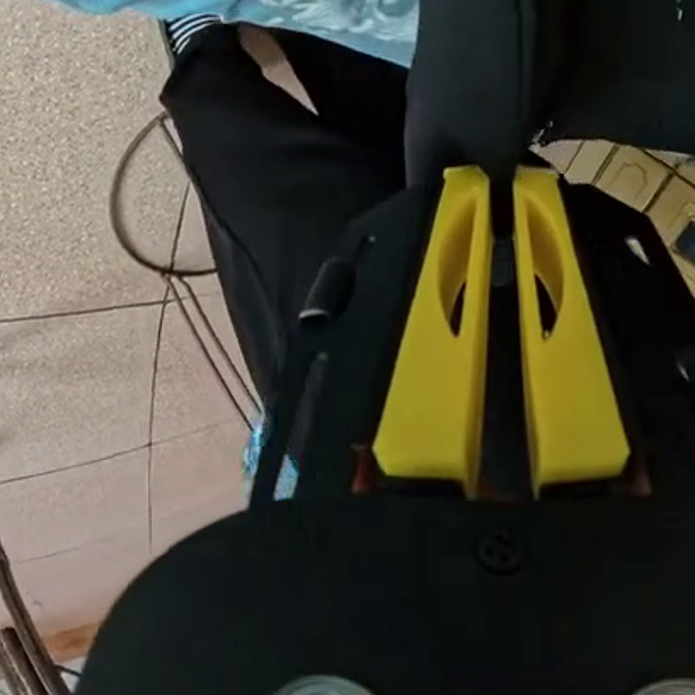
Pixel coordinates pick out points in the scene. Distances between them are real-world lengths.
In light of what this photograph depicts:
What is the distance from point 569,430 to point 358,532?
0.034 metres

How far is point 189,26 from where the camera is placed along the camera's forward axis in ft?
1.829

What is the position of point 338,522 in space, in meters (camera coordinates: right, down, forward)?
(-0.002, 0.023, 0.063)

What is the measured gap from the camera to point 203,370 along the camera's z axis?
4.552 ft

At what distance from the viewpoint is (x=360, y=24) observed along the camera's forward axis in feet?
0.696

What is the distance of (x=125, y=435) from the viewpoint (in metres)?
1.420

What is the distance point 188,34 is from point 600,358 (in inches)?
27.48

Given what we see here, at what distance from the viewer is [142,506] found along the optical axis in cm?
185.7

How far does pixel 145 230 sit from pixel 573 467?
96.7cm

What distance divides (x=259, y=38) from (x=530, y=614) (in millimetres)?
790

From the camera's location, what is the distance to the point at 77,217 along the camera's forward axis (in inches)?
31.32

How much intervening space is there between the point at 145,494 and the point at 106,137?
1453 mm

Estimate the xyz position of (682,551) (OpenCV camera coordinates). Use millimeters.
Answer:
(37, 28, 48)

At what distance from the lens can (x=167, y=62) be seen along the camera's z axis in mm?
645

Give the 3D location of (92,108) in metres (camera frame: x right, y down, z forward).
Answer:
(-0.420, -0.322, 0.646)

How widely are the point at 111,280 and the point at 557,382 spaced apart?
40.56 inches

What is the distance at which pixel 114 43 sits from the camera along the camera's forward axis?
0.577 metres

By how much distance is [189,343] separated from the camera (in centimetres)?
125.6
